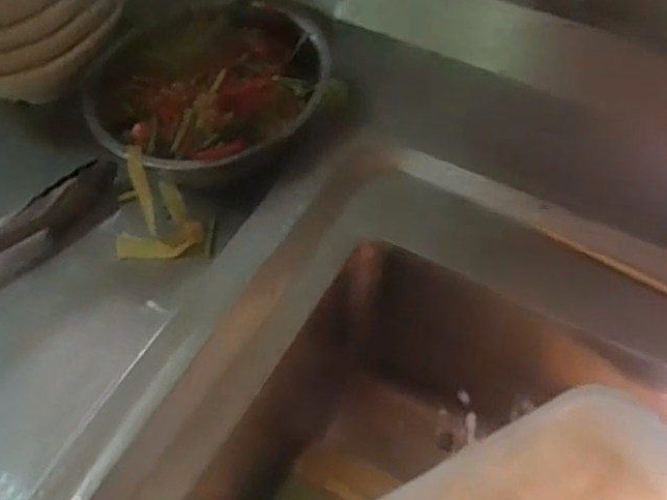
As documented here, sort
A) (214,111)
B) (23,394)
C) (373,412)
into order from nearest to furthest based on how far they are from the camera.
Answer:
(23,394) → (214,111) → (373,412)

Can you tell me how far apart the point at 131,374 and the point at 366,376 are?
294 mm

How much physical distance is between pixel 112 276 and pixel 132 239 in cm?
3.3

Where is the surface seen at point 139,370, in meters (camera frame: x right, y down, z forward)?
(-0.125, 0.077, 0.422)

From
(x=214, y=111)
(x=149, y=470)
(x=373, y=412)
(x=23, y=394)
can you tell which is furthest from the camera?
(x=373, y=412)

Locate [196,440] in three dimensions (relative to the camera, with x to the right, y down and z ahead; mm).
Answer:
(-86, 118, 412)

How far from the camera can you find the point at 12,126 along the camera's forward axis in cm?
58.7

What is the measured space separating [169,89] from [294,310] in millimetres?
213

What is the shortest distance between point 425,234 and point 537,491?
7.99 inches

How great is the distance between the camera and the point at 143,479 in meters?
0.396

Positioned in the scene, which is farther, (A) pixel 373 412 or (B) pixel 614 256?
(A) pixel 373 412

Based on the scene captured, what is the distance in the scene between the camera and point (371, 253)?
1.630 ft

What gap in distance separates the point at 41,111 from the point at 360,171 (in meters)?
0.308

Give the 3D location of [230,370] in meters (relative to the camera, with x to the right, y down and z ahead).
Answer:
(-0.068, 0.078, 0.432)

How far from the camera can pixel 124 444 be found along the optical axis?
40.3 cm

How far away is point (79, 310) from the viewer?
483 millimetres

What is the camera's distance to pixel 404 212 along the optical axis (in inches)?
20.98

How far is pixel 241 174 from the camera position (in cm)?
53.6

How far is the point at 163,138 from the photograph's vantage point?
0.512 metres

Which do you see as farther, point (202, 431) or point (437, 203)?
point (437, 203)

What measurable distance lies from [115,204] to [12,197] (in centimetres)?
11.9

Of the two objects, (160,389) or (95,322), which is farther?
(95,322)

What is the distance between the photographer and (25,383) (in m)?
0.449
